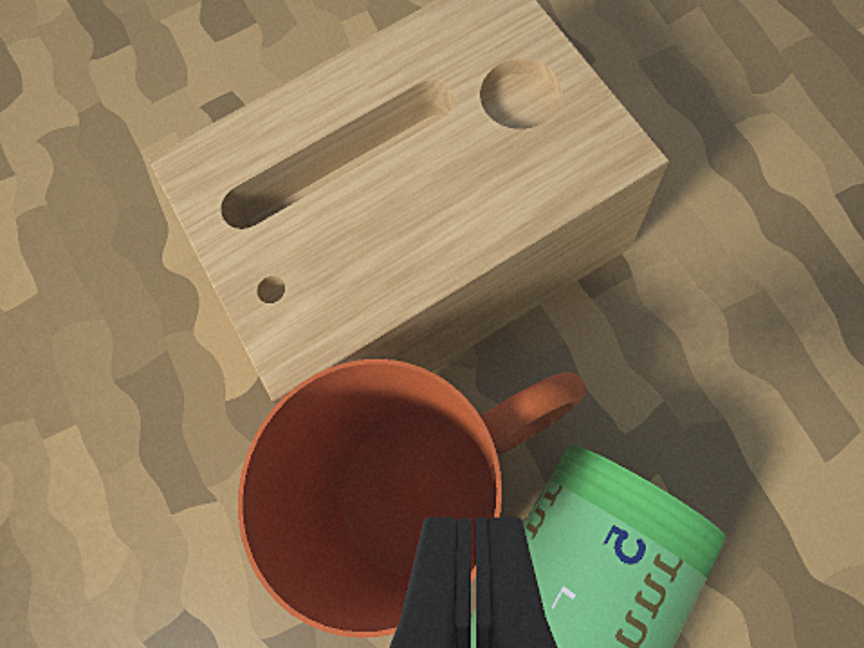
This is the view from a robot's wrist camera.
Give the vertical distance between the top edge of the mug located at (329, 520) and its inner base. 9.1 centimeters
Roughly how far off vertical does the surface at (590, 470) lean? 46 degrees
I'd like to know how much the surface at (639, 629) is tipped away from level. 26 degrees
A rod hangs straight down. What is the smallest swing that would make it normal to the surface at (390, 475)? 0 degrees
